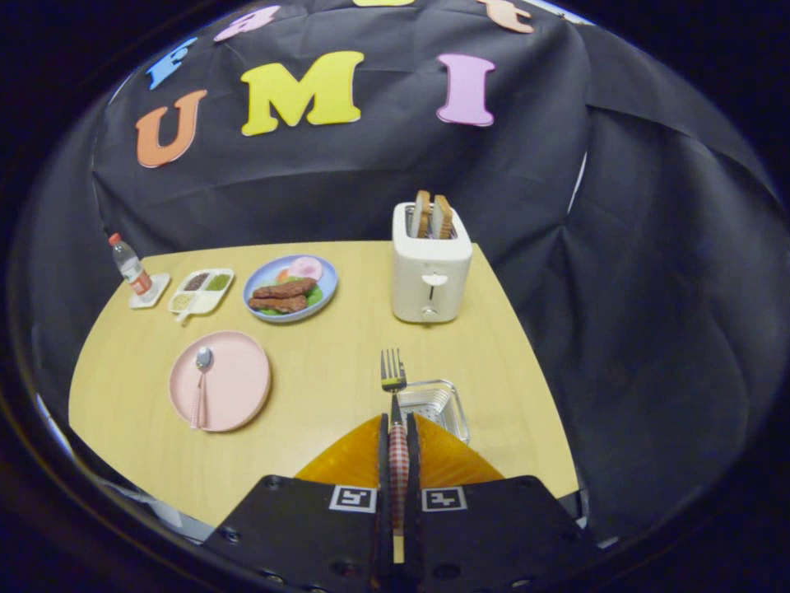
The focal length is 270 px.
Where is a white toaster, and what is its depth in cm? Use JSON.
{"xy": [431, 260], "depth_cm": 38.4}
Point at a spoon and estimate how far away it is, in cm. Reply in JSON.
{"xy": [205, 357], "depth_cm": 36.4}
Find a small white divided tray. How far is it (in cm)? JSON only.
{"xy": [208, 297], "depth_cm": 48.2}
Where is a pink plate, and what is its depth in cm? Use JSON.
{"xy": [238, 373], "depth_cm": 36.2}
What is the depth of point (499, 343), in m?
0.468
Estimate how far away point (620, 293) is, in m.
0.596
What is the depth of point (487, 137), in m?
0.626
